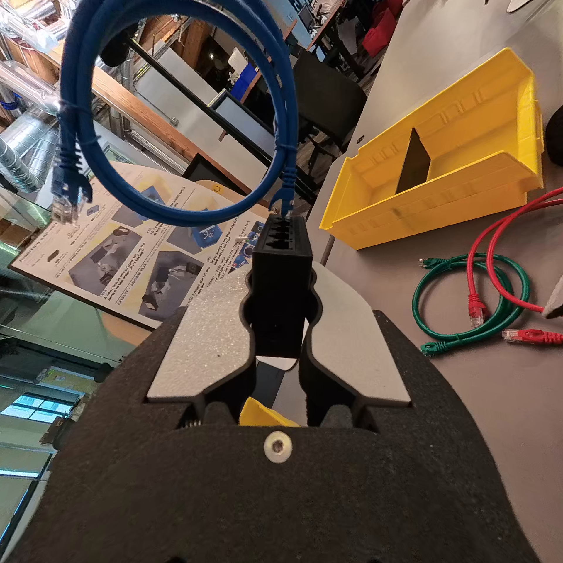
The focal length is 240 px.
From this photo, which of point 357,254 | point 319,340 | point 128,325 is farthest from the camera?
point 357,254

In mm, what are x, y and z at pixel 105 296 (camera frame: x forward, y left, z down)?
(387, 288, 25)

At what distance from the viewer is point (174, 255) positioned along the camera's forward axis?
42.9cm

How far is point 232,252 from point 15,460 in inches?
233.44

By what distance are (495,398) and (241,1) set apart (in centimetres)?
35.1

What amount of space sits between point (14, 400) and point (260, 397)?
6.835 metres

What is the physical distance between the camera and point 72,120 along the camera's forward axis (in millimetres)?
102

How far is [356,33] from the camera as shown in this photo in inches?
165.77

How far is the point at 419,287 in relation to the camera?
337 millimetres

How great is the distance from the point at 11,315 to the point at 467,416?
6.677m

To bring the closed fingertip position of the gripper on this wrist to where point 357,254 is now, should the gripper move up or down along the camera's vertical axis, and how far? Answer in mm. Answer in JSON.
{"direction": "up", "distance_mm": 50}

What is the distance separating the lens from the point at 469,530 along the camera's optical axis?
0.040 metres

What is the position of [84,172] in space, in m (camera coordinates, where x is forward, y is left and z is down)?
(2.952, 2.464, -1.358)

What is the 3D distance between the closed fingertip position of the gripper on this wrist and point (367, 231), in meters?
0.342

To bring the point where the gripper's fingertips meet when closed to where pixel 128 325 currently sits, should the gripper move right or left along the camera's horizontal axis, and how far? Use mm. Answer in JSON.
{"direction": "left", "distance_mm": 249}

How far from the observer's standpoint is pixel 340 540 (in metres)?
0.038

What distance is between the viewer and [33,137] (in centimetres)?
249.9

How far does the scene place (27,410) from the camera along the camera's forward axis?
459.8cm

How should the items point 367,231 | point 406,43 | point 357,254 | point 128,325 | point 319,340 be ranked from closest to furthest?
point 319,340 → point 128,325 → point 367,231 → point 357,254 → point 406,43

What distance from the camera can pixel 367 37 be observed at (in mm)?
3498

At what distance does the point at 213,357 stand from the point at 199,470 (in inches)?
1.21

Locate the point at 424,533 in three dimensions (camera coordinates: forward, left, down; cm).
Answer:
(3.9, -2.4, 4.2)

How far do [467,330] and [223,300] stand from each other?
30.9 cm

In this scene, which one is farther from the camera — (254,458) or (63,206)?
(63,206)

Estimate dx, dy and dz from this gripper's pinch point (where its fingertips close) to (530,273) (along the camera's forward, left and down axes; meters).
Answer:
(0.117, -0.276, -0.001)

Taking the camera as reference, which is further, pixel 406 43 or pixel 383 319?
pixel 406 43
